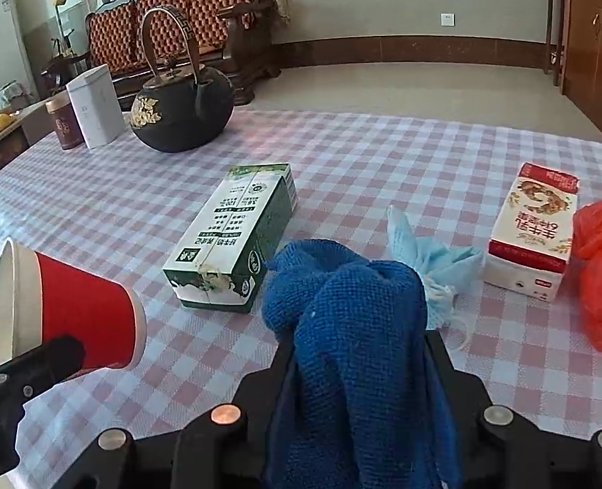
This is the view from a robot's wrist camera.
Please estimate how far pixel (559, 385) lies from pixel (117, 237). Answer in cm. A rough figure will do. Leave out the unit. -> 38
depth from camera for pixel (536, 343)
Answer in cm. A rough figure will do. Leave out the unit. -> 18
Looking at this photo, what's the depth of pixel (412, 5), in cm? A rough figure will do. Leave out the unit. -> 205
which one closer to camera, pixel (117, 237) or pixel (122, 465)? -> pixel (122, 465)
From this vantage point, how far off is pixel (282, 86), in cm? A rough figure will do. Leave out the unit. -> 223
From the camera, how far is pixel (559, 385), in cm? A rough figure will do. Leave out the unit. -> 16
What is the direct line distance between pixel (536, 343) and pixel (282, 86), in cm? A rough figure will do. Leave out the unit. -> 230
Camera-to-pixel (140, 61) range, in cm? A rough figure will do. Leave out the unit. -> 242
